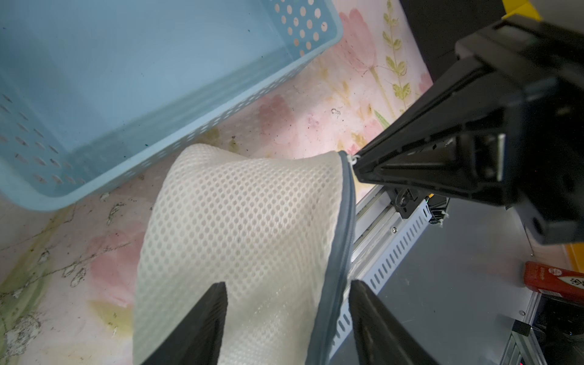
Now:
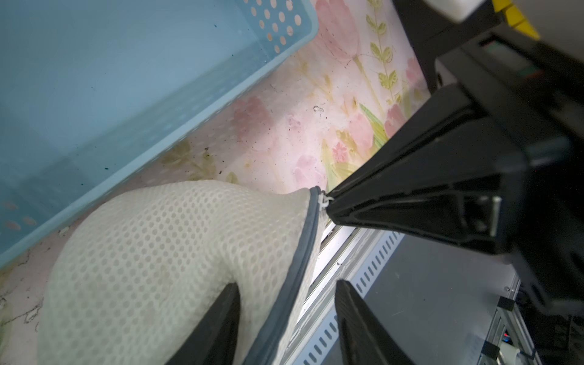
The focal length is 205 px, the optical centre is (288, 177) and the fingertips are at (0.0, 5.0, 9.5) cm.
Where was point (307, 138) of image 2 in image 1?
[324, 137]
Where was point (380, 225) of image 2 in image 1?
[400, 182]
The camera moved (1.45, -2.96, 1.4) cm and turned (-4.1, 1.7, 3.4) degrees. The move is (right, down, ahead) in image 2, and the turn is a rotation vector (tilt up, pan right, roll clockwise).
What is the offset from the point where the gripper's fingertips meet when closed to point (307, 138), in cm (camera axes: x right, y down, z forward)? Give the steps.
Same point in image 1: (324, 137)
Lens distortion: small
With the camera's turn undone = (324, 137) rotated by (4.1, -1.7, -3.4) degrees = (315, 120)
Parallax in y = 120 - 138 = -18 px
Pixels from centre = 120 - 177 = -57 px
Depth = (focal length * move down - pixels from centre * move ahead) / parallax = (205 * (-2.96) - (-57) * 1.4) / (-18) = (-606.8 - (-79.8)) / (-18) = -527 / (-18) = 29.3 cm
Right of the camera ≈ 2.7 cm
Down from the camera ≈ -5.3 cm
From the fingertips = (right, down, depth) - fingertips = (2.7, -5.3, 29.3) - (0.0, 5.0, 9.5) = (2.7, -10.3, 19.8) cm
Between the fingers? no
